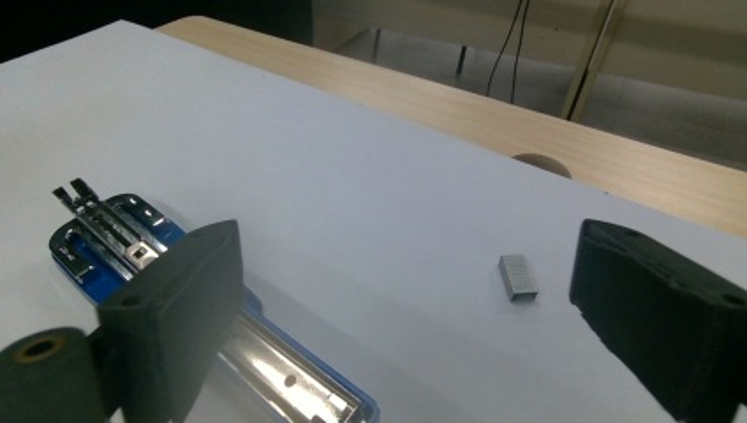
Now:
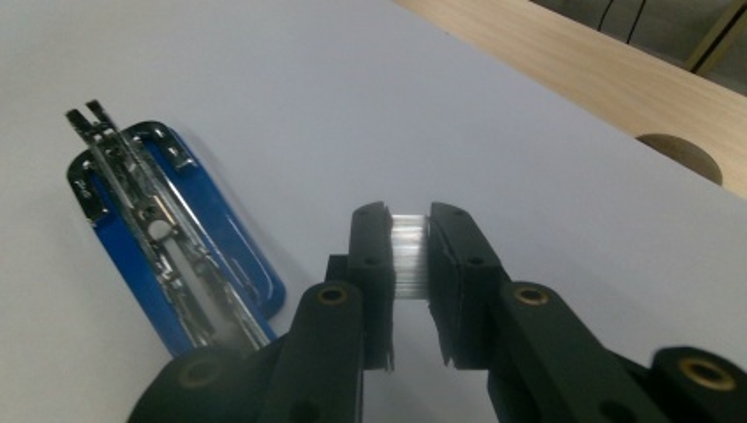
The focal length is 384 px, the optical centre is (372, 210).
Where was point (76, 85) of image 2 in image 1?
[40, 179]
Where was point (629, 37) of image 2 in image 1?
[512, 100]
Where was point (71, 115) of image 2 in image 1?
[57, 192]
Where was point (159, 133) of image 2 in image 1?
[133, 201]
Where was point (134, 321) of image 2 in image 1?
hidden
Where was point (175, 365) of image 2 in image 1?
on the gripper
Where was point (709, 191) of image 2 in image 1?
[561, 181]
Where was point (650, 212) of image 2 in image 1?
[526, 201]
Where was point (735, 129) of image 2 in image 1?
[574, 144]
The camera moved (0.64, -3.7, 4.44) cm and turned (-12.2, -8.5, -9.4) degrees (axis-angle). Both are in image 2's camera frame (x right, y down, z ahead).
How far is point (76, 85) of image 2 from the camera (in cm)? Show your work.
Match in image 1: (40, 179)
Lens distortion: small
Corrected for the turn = (40, 179) rotated by (12.2, 8.5, 9.4) degrees = (130, 55)
Disparity in x = 130 - 76 = 54 px
Pixels from centre = 130 - 372 = -242 px
Depth = (focal length * move right - pixels from centre * move ahead) / disparity = (384 * 0.64 - (-242) * 4.44) / 54 = (245.76 - (-1074.48)) / 54 = 1320.24 / 54 = 24.4 cm
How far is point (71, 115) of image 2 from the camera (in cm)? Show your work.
Match in image 1: (57, 192)
Lens distortion: small
Corrected for the turn = (57, 192) rotated by (12.2, 8.5, 9.4) degrees = (144, 70)
Disparity in x = 144 - 71 = 73 px
Pixels from centre = 144 - 372 = -228 px
Depth = (focal length * move right - pixels from centre * move ahead) / disparity = (384 * 0.64 - (-228) * 4.44) / 73 = (245.76 - (-1012.32)) / 73 = 1258.08 / 73 = 17.2 cm
